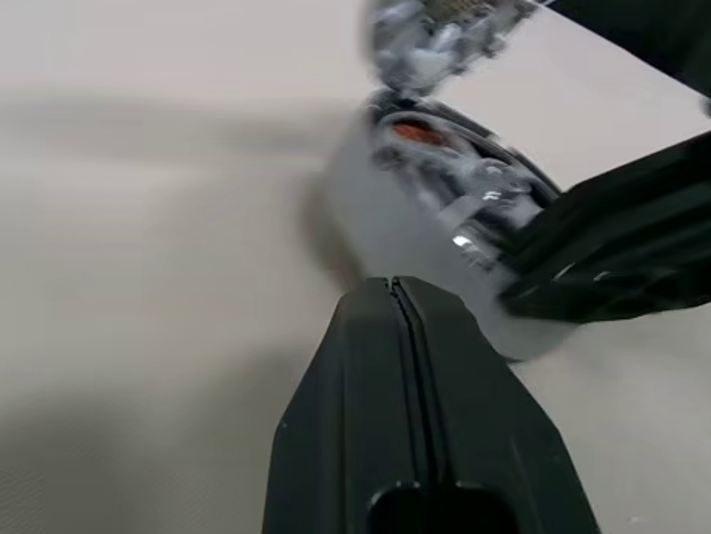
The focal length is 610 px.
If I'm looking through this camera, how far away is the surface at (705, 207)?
12.4cm, roughly.
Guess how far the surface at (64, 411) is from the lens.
Maybe 11.6cm.
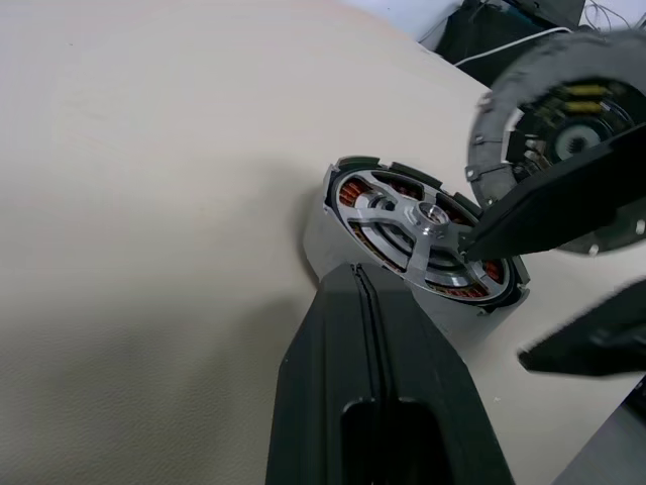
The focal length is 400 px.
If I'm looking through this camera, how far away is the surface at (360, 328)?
6.7cm, roughly.
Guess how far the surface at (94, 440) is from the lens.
Maybe 9.1cm.
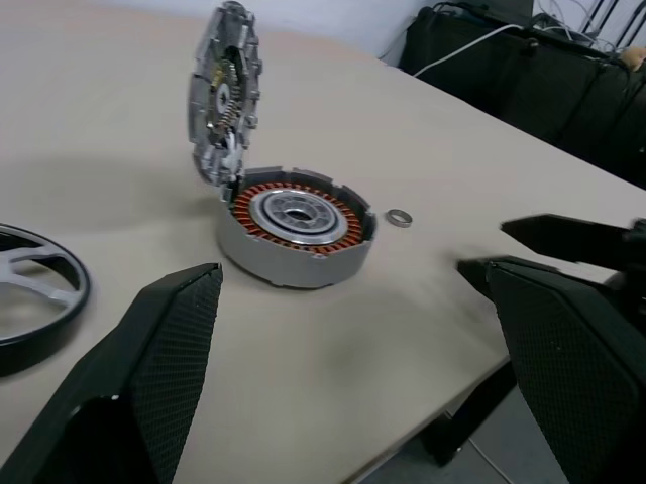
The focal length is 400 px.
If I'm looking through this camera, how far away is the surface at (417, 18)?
98.9cm, roughly.
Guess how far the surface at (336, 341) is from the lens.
Maybe 19.4cm.
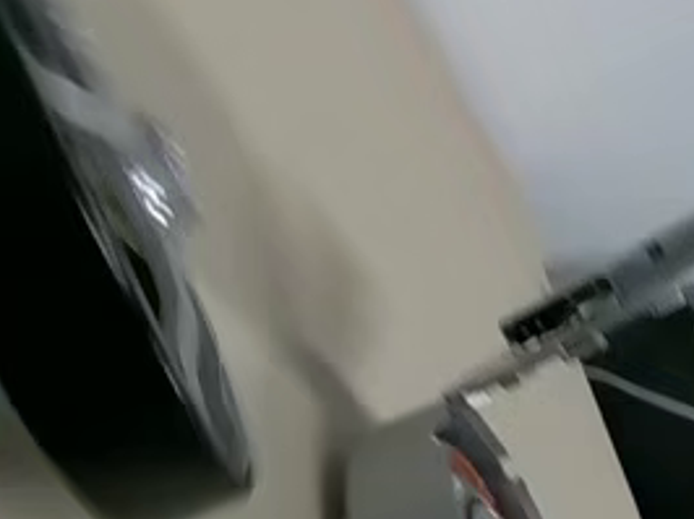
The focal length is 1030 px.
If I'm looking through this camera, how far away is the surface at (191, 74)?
25.7cm, roughly.
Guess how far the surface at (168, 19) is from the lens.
Maybe 25.9cm.
